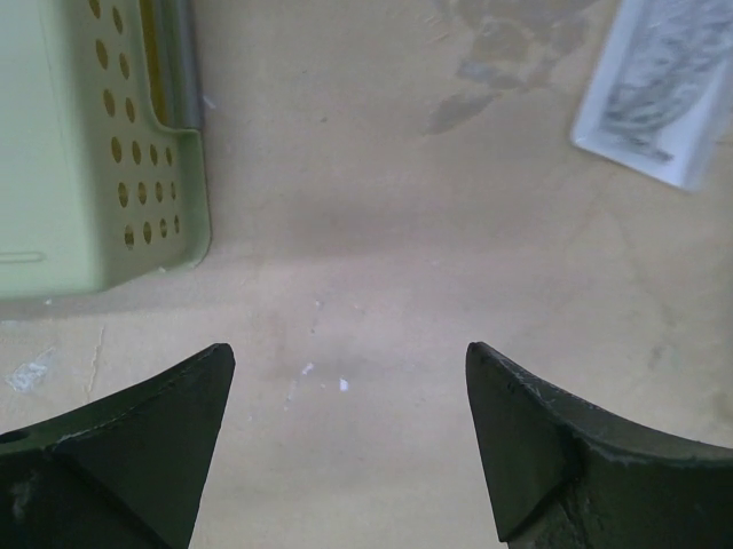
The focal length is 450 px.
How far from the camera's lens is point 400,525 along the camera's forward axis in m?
0.27

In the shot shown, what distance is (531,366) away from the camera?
10.04 inches

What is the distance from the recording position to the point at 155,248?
0.17m

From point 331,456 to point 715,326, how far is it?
0.24 m

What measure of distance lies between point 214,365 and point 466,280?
0.481ft

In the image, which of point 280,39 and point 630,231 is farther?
point 630,231

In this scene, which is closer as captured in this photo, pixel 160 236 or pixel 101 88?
pixel 101 88

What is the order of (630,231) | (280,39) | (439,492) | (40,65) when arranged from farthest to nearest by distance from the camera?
(439,492) → (630,231) → (280,39) → (40,65)

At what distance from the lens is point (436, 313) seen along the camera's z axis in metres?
0.24

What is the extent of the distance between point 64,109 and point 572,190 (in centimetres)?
22.2

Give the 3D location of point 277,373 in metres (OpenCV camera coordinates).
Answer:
(-0.050, 0.050, 0.235)

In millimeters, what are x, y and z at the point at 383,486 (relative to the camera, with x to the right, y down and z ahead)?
(6, 122, 259)

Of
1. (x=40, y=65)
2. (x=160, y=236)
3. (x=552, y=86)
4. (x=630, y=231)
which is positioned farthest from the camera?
(x=630, y=231)

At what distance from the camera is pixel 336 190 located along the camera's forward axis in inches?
8.61

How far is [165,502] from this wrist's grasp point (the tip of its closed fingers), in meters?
0.07

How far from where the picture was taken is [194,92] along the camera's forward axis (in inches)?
7.86

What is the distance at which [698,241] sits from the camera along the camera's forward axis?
0.828 ft

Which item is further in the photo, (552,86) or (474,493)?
(474,493)

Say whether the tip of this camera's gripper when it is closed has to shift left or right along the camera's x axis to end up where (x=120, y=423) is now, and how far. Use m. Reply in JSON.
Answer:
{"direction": "left", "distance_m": 0.039}

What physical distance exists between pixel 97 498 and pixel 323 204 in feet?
0.54

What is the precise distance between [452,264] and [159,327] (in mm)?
153

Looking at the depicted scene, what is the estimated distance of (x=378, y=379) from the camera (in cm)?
24.4

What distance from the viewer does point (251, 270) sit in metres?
0.22

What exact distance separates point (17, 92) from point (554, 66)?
0.719ft

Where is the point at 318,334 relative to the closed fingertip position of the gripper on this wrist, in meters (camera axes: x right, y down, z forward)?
(-0.020, 0.004, 0.085)

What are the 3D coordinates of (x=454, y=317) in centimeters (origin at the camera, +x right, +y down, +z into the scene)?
(4.4, 2.1, 24.2)

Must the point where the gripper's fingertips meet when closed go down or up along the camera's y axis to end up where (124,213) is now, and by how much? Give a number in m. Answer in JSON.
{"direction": "up", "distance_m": 0.046}
